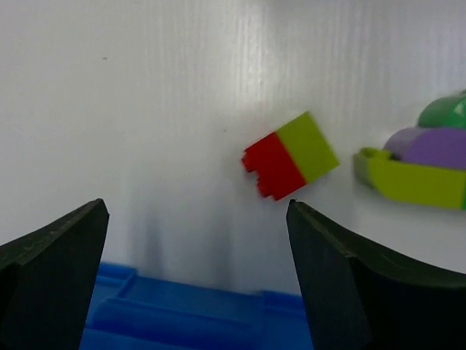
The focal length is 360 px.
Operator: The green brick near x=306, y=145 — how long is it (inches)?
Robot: around 1.2 in
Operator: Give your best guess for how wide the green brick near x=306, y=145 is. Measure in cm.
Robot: around 1.9 cm
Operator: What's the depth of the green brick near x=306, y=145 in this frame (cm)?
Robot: around 18.1 cm
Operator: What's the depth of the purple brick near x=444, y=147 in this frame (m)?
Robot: around 0.171 m
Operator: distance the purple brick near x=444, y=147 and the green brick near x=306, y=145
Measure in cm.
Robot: around 6.5 cm
